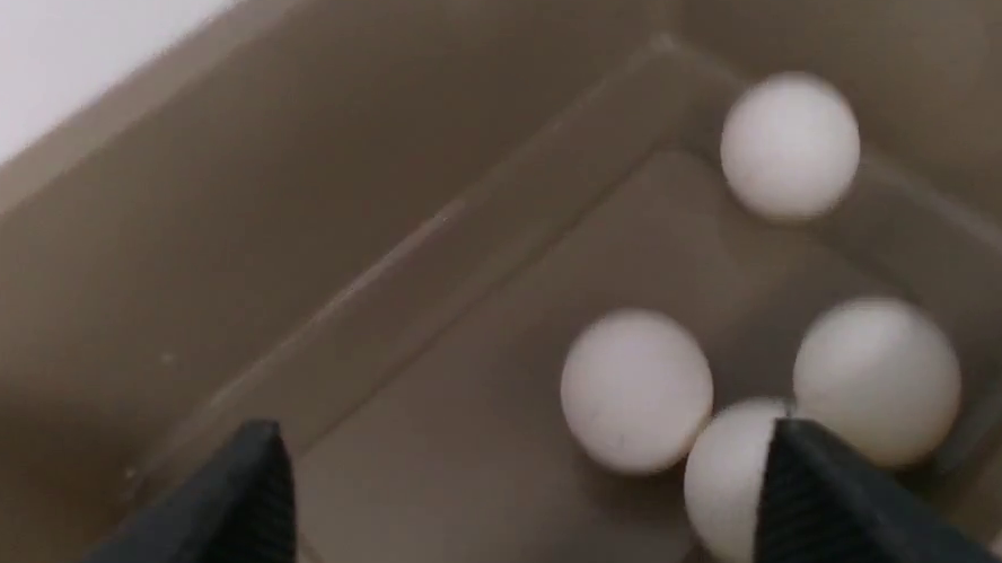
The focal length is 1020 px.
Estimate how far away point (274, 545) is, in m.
0.11
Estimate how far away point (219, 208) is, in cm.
28.6
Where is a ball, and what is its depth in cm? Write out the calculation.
Pixel: (635, 388)
Edges: (593, 459), (675, 322)
Size in the image = sqrt((675 - 593)**2 + (459 - 322)**2) = 160 px
Physical size ~ 4.0 cm
Distance from the camera = focal length * physical size / size in the image = 1020 * 4.0 / 160 = 25.5 cm
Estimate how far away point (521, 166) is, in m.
0.32
